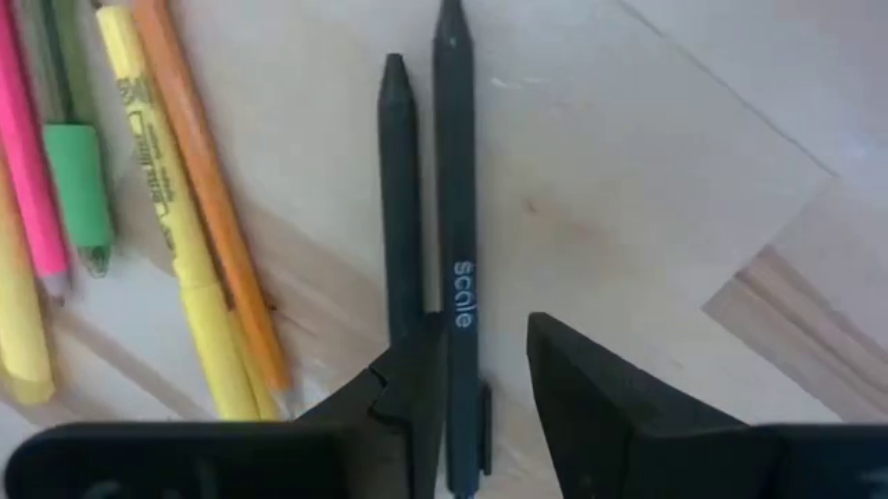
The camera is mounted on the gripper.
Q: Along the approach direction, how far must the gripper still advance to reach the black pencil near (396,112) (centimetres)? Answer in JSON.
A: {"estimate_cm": 2.0}
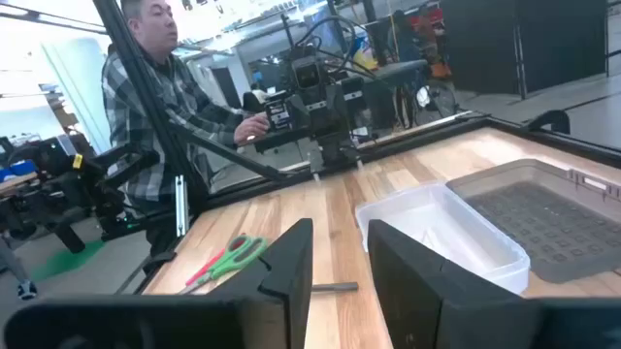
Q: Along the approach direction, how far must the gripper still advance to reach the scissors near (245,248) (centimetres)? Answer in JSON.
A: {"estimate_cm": 35.2}
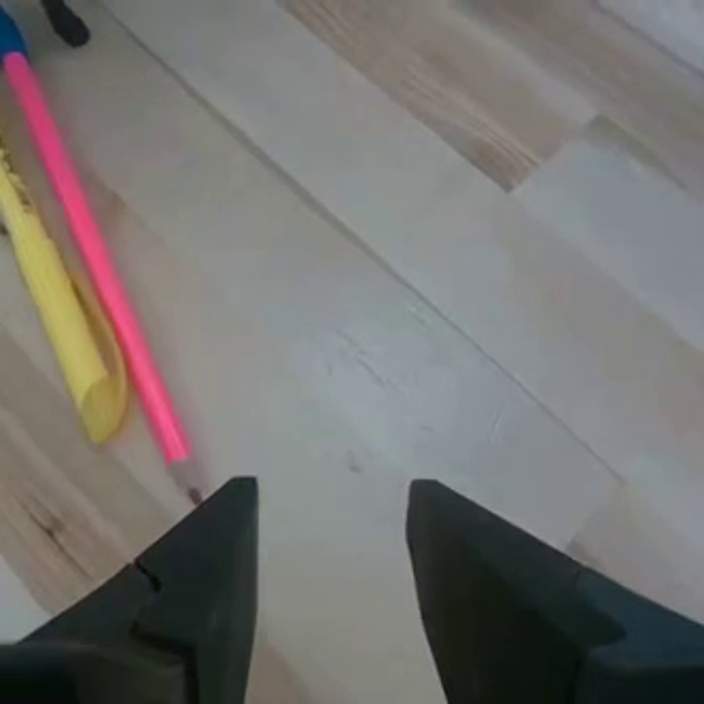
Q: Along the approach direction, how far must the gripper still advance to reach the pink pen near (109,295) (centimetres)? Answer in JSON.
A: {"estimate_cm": 10.2}
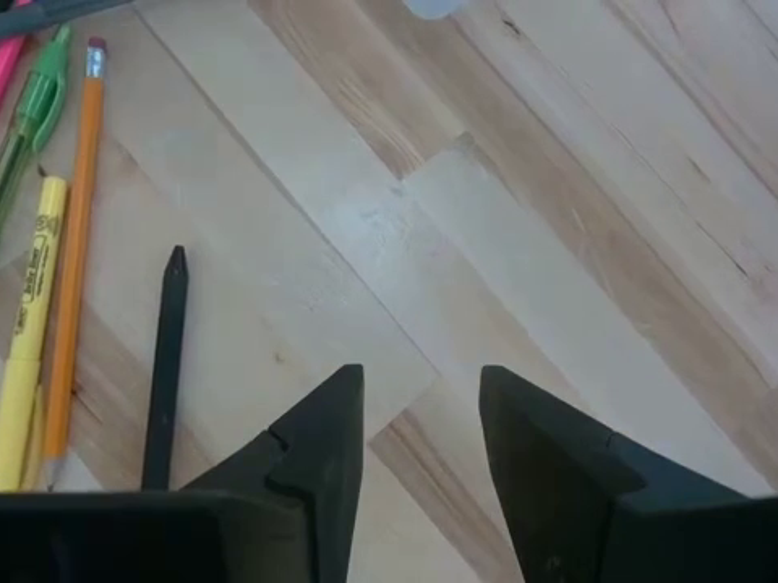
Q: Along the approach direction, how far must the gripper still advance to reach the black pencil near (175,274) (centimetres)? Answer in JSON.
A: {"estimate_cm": 11.4}
